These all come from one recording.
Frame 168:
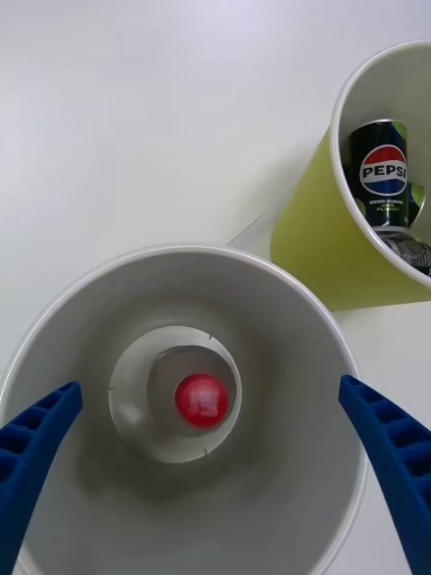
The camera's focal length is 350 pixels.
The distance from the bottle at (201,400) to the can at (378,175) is 26.0 centimeters.
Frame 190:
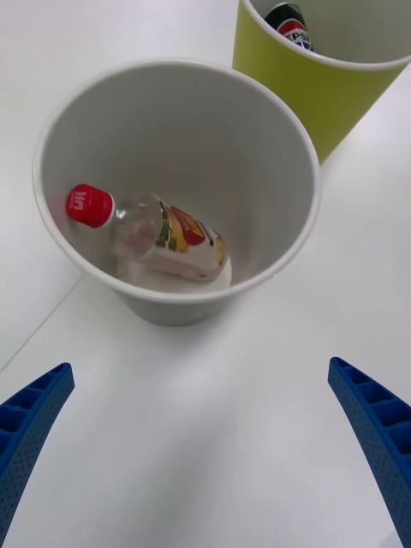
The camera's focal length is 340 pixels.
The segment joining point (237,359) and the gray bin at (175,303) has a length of 23.9 centimeters.
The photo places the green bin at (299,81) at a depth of 32.4 centimeters.
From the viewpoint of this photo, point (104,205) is 27.9 centimeters away.
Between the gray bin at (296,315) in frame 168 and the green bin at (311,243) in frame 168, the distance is 10.5 centimeters.
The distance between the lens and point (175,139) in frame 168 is 45.5 centimeters.
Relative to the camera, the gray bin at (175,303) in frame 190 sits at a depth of 21.4 centimeters.
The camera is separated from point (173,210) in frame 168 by 43.8 centimeters.
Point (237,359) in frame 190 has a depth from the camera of 42.7 centimeters.
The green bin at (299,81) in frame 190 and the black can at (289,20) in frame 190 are 14.6 centimeters apart.
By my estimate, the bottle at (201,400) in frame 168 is 29.9 centimeters from the camera.
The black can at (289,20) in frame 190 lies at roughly 40.4 centimeters from the camera.
